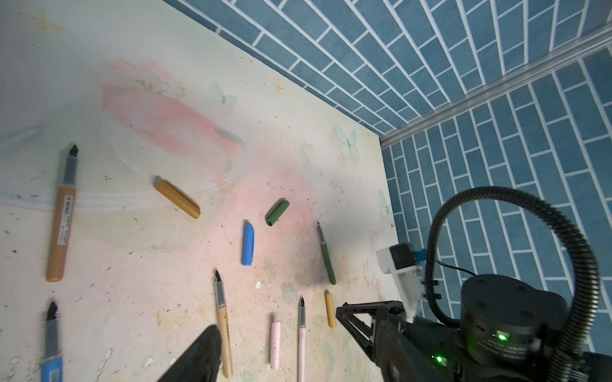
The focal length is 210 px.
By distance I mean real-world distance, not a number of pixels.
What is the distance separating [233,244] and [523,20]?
0.674 m

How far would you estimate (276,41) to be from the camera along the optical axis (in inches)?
15.97

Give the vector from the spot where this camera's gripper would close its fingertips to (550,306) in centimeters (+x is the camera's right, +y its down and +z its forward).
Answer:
(19.9, 1.9, 7.3)

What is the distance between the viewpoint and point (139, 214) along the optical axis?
243mm

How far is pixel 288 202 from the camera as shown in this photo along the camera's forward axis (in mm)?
391

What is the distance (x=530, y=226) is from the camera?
0.533m

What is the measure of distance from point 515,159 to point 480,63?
24.9cm

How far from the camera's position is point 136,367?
21.5 centimetres

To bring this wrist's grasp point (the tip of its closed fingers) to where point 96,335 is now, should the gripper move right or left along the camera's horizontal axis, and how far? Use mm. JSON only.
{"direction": "left", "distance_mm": 189}

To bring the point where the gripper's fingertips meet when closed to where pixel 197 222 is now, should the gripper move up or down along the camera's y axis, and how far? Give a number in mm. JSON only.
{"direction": "up", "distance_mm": 34}

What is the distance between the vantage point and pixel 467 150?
635 mm

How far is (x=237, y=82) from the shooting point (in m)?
0.379

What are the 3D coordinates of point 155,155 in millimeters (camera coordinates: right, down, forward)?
(-177, -62, 267)

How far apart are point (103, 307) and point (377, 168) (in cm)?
70.5

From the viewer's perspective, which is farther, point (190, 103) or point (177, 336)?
point (190, 103)

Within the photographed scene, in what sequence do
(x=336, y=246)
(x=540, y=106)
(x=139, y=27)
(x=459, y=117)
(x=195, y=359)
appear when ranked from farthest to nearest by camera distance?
(x=459, y=117)
(x=540, y=106)
(x=336, y=246)
(x=139, y=27)
(x=195, y=359)

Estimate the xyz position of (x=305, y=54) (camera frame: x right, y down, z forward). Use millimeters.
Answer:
(16, -295, 438)

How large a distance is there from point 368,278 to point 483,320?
37.0 cm

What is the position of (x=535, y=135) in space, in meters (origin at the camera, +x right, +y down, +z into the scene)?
(0.594, -0.173, 0.537)

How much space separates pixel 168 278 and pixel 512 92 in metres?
0.872

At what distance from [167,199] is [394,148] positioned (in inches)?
30.26

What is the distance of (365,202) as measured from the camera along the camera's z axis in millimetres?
600

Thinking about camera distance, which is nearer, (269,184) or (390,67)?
(269,184)

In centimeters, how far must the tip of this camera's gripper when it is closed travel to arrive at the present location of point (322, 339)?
34.6

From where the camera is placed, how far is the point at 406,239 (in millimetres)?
748

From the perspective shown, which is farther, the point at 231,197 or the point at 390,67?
the point at 390,67

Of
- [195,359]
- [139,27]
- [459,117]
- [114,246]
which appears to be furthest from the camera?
[459,117]
